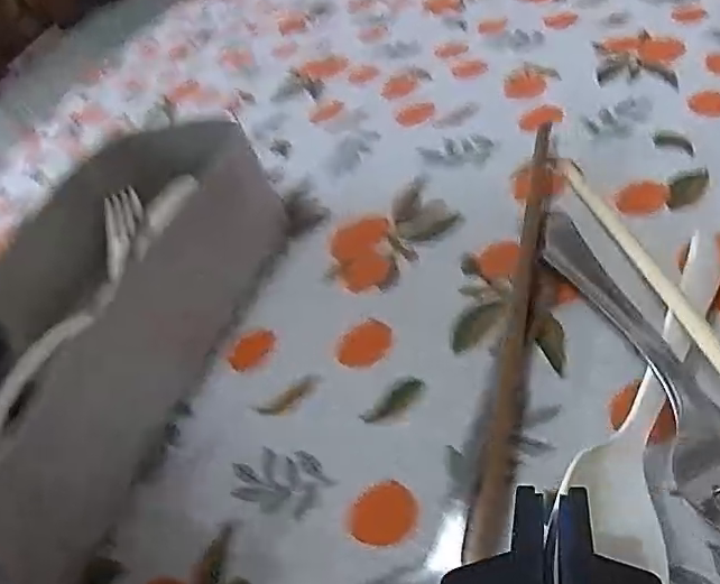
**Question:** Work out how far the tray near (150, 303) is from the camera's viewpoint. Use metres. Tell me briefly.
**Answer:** About 0.244 metres from the camera.

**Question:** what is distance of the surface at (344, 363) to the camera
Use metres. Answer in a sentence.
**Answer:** I'd say 0.239 metres.

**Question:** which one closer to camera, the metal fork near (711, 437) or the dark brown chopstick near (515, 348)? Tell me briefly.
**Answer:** The metal fork, I think.

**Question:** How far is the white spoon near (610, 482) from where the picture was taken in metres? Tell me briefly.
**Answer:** Approximately 0.167 metres.

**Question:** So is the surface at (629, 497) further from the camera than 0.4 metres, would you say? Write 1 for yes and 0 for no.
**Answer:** 0

